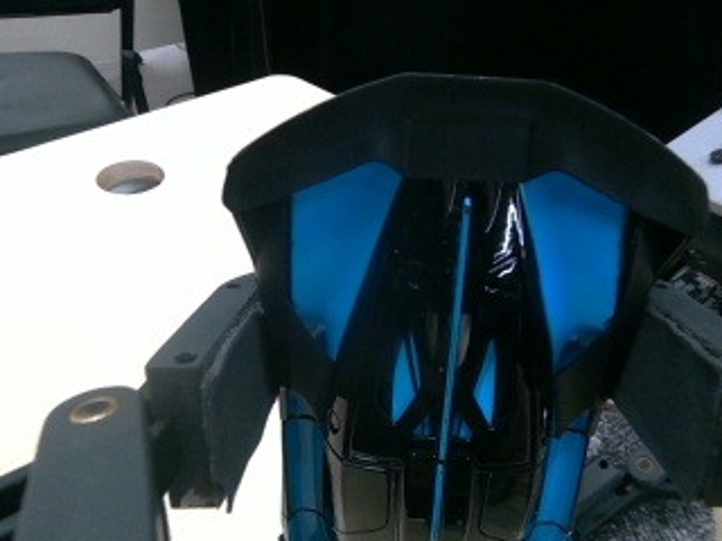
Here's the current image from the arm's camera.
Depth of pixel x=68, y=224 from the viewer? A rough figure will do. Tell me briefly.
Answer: Somewhere near 35 cm.
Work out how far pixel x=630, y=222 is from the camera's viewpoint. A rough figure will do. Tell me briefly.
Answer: The depth is 7 cm.
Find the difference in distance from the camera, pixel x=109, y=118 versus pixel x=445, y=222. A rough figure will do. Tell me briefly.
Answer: by 87 cm
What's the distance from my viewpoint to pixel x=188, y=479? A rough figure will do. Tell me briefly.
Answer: I'd say 7 cm.
